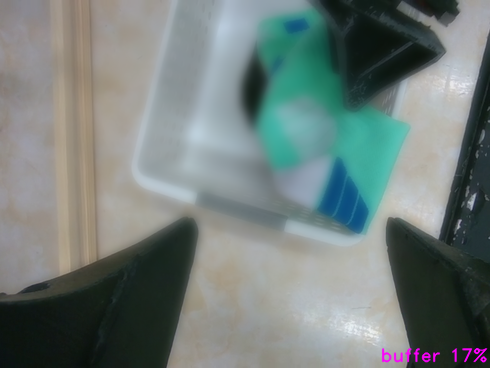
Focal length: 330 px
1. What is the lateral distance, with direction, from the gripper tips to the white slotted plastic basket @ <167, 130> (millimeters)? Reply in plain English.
It's 119 mm to the left.
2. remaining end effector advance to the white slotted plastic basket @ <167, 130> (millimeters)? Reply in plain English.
I'd say 163 mm.
